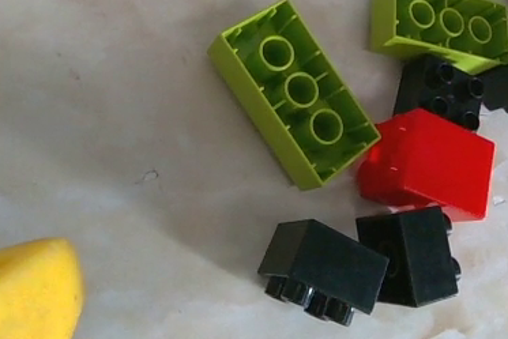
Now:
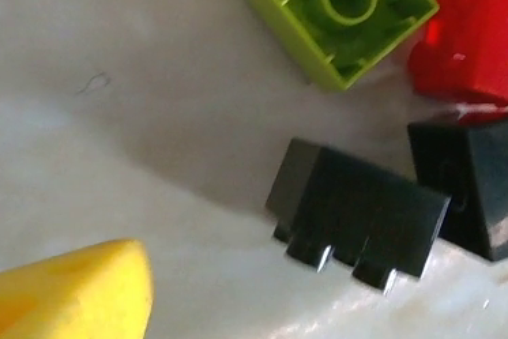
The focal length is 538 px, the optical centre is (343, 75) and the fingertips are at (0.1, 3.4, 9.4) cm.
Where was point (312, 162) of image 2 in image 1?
[304, 227]
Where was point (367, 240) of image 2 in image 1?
[337, 284]
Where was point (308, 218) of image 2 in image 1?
[301, 265]
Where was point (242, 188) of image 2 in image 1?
[242, 259]
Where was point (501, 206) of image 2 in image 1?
[421, 269]
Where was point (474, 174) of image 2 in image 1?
[404, 246]
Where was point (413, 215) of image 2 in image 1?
[367, 269]
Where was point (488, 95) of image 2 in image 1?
[412, 195]
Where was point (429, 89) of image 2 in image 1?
[371, 194]
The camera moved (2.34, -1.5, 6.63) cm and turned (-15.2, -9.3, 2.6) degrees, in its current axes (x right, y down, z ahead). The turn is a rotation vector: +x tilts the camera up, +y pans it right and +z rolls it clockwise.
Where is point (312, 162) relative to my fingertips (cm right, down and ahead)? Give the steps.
Same point in image 1: (304, 227)
Lens distortion: small
Without the rotation = (304, 227) rotated by (15.2, 9.3, -2.6) degrees = (395, 80)
Shift in x = 395 - 312 = 83 px
Pixels from centre = 395 - 343 = 52 px
Depth = (focal length * move right - pixels from centre * move ahead) / shift = (538 * 2.34 - 52 * 6.63) / 83 = (1258.92 - 344.76) / 83 = 914.16 / 83 = 11.0 cm
Right of the camera = (x - centre x) * depth / focal length = (312 - 343) * 11.0 / 538 = -0.6 cm
Down from the camera = (y - centre y) * depth / focal length = (162 - 75) * 11.0 / 538 = 1.8 cm
From the fingertips = (right, down, depth) - fingertips = (-0.6, 1.8, 11.0) - (0.1, 3.4, 9.4) = (-0.7, -1.6, 1.6) cm
Would closing now pinch that exact spot? no
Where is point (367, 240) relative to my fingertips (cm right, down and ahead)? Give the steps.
Same point in image 1: (337, 284)
Lens distortion: small
Without the rotation = (337, 284) rotated by (15.2, 9.3, -2.6) degrees = (429, 131)
Shift in y = 131 - 240 = -109 px
Pixels from centre = 131 - 75 = 56 px
Depth = (focal length * move down - pixels from centre * move ahead) / shift = (538 * (-1.5) - 56 * 6.63) / (-109) = (-807 - 371.28) / (-109) = -1178.28 / (-109) = 10.8 cm
Right of the camera = (x - centre x) * depth / focal length = (367 - 343) * 10.8 / 538 = 0.5 cm
Down from the camera = (y - centre y) * depth / focal length = (240 - 75) * 10.8 / 538 = 3.3 cm
From the fingertips = (right, down, depth) - fingertips = (0.5, 3.3, 10.8) - (0.1, 3.4, 9.4) = (0.4, -0.1, 1.4) cm
Would closing now pinch that exact spot? maybe
